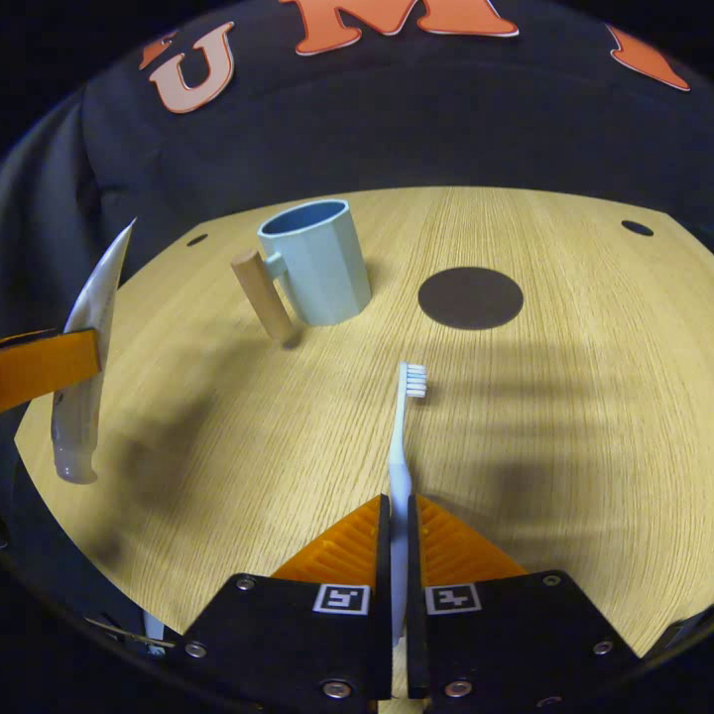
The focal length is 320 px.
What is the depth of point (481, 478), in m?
0.168
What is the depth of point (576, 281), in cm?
27.3
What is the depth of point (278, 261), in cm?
22.0
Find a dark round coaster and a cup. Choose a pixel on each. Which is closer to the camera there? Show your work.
Dark round coaster: at (467, 296), depth ≈ 27.6 cm
Cup: at (308, 239), depth ≈ 21.1 cm
Comparison: 21.1 < 27.6
Closer: cup
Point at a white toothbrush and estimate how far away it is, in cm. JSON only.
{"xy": [411, 370], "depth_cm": 19.7}
